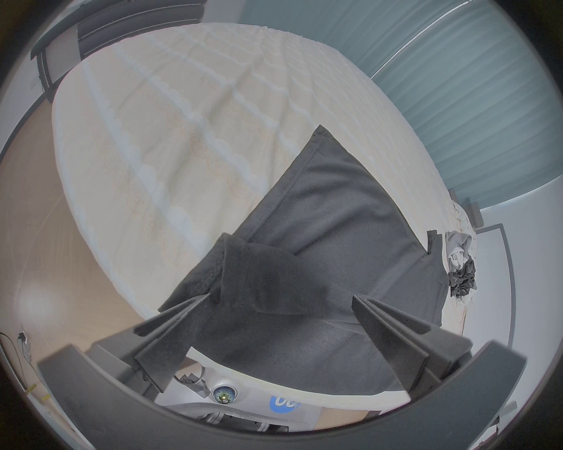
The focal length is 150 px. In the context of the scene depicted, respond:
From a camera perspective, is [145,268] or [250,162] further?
[250,162]

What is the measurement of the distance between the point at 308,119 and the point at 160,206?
9.14 inches

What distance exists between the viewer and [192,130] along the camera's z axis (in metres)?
0.13

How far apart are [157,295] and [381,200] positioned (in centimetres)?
30.7

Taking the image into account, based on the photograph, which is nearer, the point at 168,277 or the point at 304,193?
the point at 168,277

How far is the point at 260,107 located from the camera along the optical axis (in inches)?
6.90

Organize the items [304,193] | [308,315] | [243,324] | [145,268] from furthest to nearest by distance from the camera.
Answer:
1. [304,193]
2. [308,315]
3. [243,324]
4. [145,268]

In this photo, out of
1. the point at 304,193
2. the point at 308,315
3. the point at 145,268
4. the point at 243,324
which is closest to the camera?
the point at 145,268

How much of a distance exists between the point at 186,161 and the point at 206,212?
54mm

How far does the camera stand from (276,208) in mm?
143

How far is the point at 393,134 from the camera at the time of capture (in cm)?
39.6

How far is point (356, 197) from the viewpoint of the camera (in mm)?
193

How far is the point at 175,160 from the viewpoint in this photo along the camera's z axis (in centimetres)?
11.6

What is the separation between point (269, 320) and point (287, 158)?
171 millimetres

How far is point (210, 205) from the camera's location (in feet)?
0.40

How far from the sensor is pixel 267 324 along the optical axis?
0.392 feet

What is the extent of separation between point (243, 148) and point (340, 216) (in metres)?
0.13

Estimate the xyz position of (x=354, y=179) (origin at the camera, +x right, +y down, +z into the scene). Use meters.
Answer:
(0.107, -0.067, 0.204)

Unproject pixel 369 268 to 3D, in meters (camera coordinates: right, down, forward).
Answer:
(0.115, 0.056, 0.177)

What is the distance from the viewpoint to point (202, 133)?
132 millimetres

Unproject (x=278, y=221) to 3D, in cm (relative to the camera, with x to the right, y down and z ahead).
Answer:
(-0.2, -0.4, 14.0)

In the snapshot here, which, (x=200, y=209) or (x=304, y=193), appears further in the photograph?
(x=304, y=193)

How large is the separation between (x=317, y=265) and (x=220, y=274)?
9.0 cm
